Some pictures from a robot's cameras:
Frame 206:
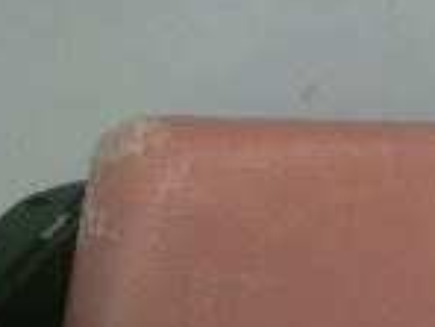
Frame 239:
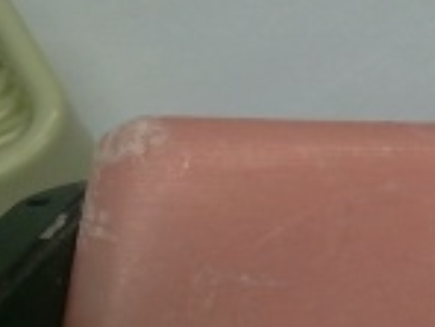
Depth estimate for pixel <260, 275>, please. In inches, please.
2.6
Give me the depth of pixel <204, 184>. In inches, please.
2.7
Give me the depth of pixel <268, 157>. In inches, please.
2.8
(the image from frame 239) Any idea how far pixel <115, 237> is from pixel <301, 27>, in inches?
6.3
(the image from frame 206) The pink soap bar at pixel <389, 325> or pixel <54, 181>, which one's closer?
pink soap bar at pixel <389, 325>
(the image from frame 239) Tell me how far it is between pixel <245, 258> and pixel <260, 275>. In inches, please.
0.1
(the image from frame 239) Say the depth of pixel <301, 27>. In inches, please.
8.5
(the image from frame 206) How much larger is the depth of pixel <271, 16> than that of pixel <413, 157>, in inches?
3.9
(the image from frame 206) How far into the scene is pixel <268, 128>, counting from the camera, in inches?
2.9
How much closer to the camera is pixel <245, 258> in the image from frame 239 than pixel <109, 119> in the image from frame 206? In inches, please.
3.5
